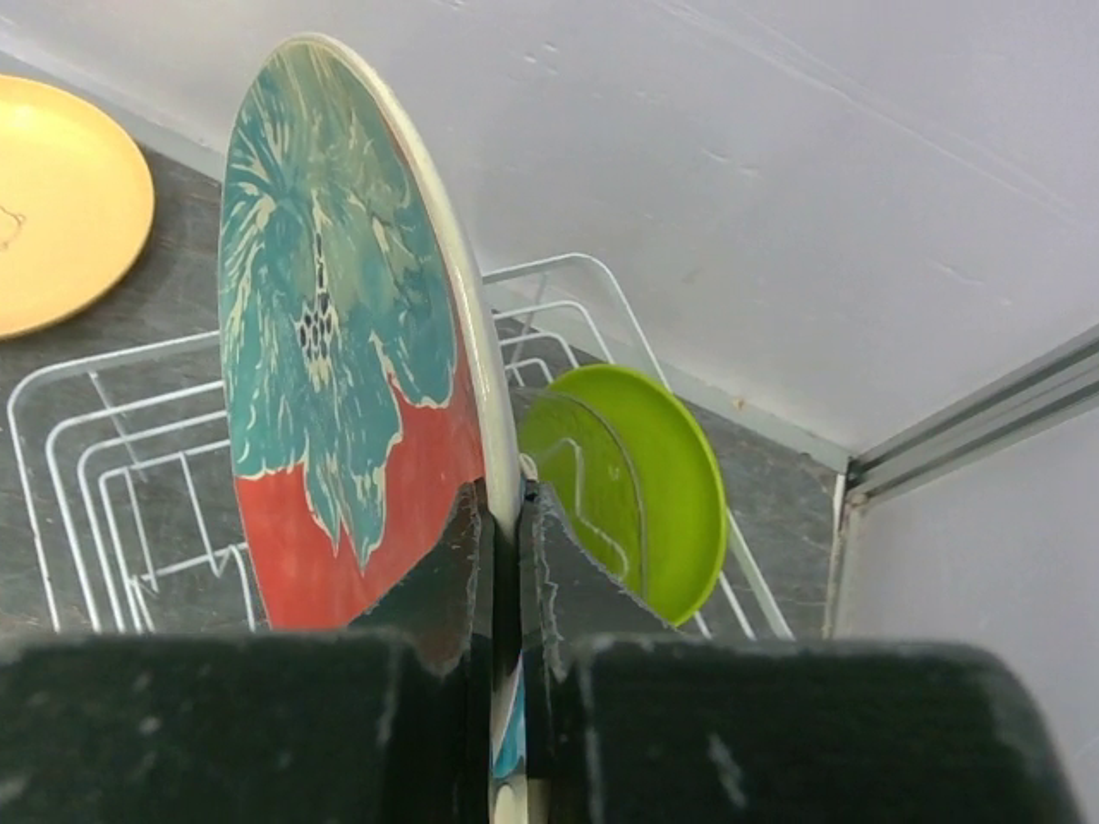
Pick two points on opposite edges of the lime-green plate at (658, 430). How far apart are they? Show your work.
True span ≈ 12.8 cm
Edges: (606, 364), (709, 594)
Span in the image = √((709 - 606)² + (594 - 364)²) = 252 px
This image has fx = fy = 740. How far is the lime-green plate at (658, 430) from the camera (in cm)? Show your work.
Depth = focal length × true span / span in the image = 740 × 12.8 / 252 = 37.6 cm
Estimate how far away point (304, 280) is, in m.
0.239
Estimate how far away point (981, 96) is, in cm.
34.0
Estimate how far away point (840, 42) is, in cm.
34.2
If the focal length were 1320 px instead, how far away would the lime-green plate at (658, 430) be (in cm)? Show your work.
Depth = focal length × true span / span in the image = 1320 × 12.8 / 252 = 67.0 cm
